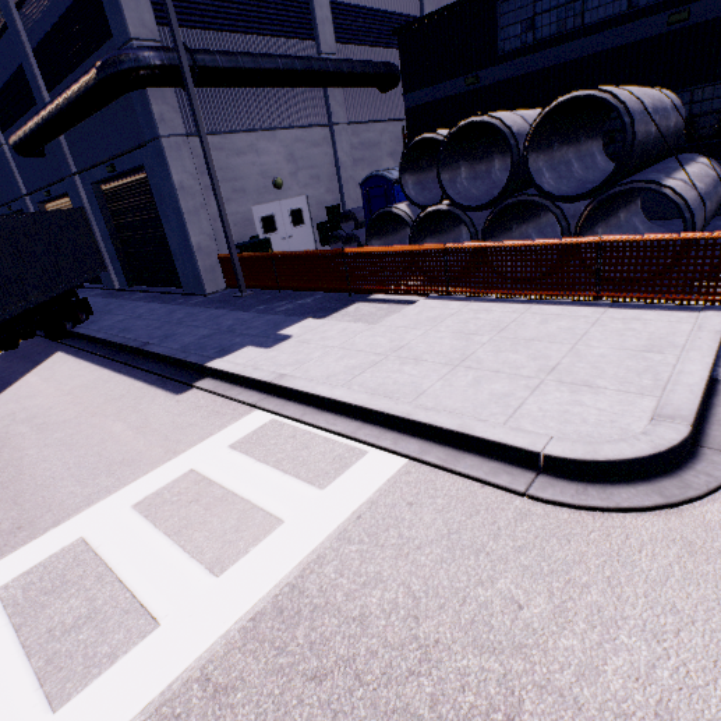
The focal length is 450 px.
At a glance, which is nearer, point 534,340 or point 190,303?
point 534,340

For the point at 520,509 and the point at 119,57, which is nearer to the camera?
the point at 520,509

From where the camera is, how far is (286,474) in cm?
525

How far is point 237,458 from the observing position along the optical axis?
5747 mm

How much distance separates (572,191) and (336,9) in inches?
592

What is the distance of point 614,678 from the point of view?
110 inches

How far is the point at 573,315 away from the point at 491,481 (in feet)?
14.9

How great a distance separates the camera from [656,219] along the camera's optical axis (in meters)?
15.0

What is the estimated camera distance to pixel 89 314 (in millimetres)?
15124

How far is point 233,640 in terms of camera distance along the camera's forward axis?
3.33 metres

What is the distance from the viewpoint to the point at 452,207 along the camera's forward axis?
37.4 ft

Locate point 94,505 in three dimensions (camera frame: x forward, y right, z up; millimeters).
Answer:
(5221, -3255, -1774)

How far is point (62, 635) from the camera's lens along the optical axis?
3575 millimetres

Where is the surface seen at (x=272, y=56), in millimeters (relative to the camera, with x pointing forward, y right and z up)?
(15186, -2994, 10192)

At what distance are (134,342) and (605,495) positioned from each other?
410 inches

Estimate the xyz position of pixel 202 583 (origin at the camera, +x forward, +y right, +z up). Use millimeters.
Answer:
(3891, -1427, -2016)

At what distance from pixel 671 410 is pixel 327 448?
382 cm

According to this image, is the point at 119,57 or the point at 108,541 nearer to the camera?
the point at 108,541

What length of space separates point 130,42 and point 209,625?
1574 centimetres

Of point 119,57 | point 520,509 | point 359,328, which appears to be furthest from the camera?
point 119,57

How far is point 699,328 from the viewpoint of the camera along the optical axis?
661 centimetres

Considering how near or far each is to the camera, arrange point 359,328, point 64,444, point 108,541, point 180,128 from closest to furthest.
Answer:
point 108,541, point 64,444, point 359,328, point 180,128

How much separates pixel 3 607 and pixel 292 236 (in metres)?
16.4
